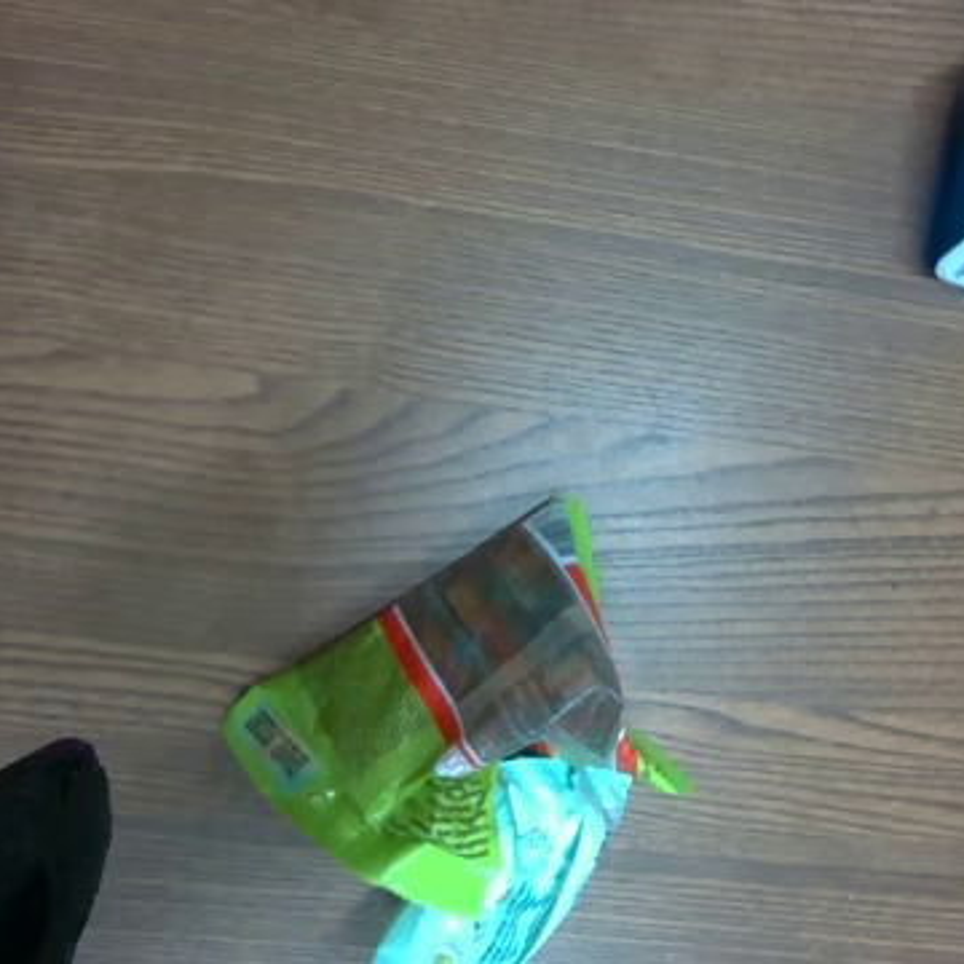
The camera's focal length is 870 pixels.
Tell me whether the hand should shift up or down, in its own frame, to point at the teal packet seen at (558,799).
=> down
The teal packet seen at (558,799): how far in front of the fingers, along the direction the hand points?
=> 182 millimetres
